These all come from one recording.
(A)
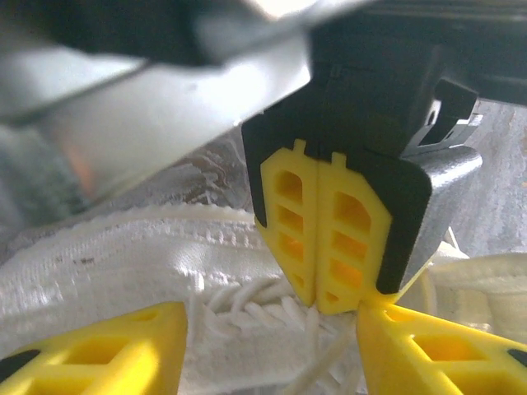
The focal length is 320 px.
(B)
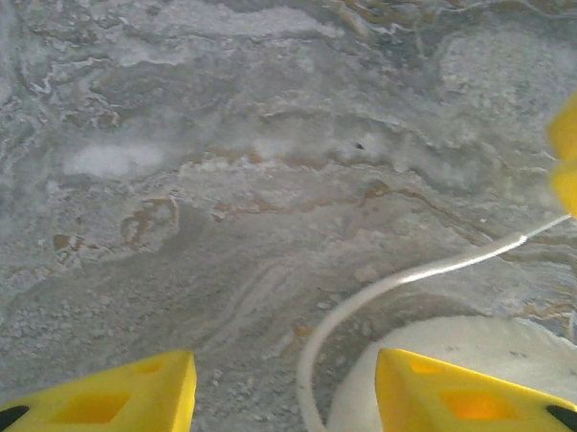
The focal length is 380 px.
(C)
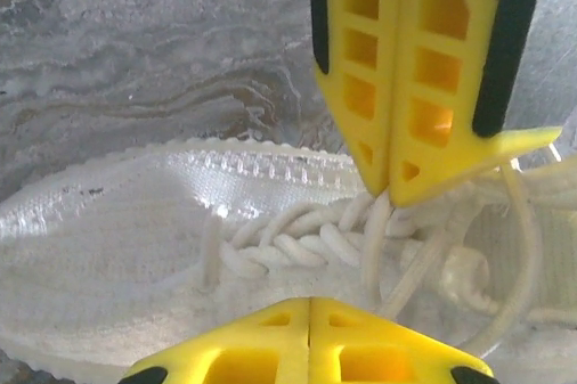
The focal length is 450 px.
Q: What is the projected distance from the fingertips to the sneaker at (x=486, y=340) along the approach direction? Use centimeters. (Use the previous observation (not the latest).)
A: 3.3 cm.
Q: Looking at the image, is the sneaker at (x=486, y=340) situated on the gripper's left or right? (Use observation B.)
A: Right.
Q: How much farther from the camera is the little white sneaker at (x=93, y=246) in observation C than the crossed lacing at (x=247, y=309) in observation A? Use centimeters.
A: 3.4 cm.
